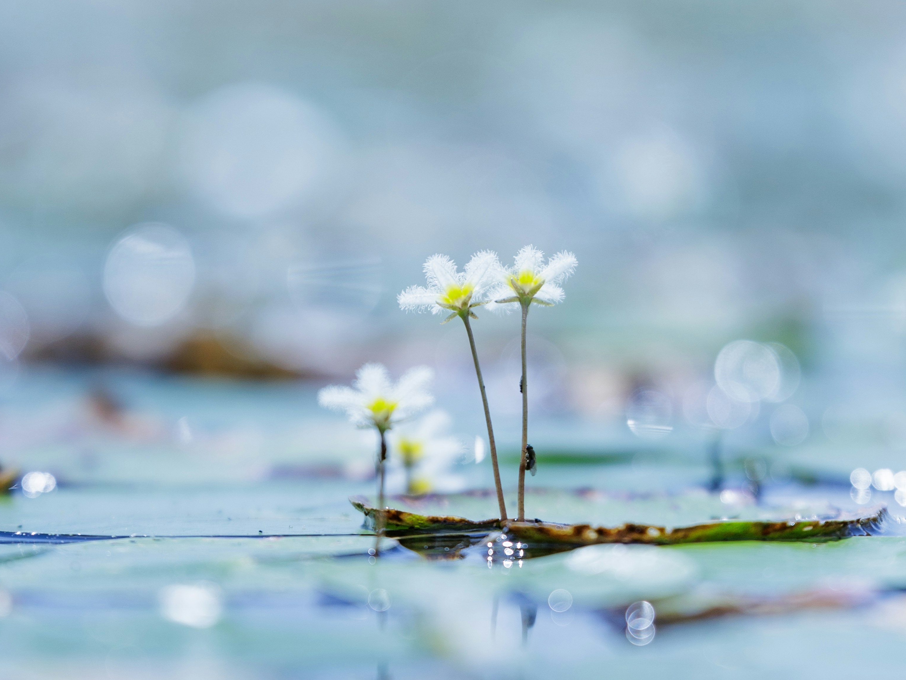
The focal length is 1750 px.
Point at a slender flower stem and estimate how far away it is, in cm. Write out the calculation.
Position in the image: (524, 422)
Edges: (521, 521), (524, 305)
Size in the image = √((524 − 521)² + (521 − 305)²) = 216 px
True size ≈ 4.3 cm
Depth = focal length × true size ÷ size in the image = 1750 × 4.3 ÷ 216 = 34.8 cm
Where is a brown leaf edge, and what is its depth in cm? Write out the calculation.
Position in the image: (634, 529)
Edges: (368, 524), (873, 529)
Size in the image = √((873 − 368)² + (529 − 524)²) = 505 px
True size ≈ 9.9 cm
Depth = focal length × true size ÷ size in the image = 1750 × 9.9 ÷ 505 = 34.3 cm
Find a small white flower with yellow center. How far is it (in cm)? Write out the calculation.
Position in the image: (462, 303)
Edges: (448, 258), (507, 519)
Size in the image = √((507 − 448)² + (519 − 258)²) = 268 px
True size ≈ 5.4 cm
Depth = focal length × true size ÷ size in the image = 1750 × 5.4 ÷ 268 = 35.3 cm
